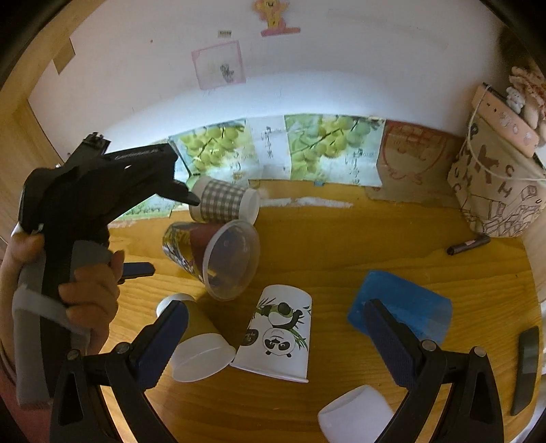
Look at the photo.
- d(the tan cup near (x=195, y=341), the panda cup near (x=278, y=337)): 7.5cm
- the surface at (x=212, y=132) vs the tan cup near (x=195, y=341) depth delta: 14.8cm
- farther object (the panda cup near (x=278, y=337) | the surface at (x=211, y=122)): the surface at (x=211, y=122)
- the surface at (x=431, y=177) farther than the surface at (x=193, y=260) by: 9.8cm
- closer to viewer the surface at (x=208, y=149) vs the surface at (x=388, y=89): the surface at (x=388, y=89)
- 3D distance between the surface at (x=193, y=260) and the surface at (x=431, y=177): 41.2cm
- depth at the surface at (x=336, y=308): 22.4cm
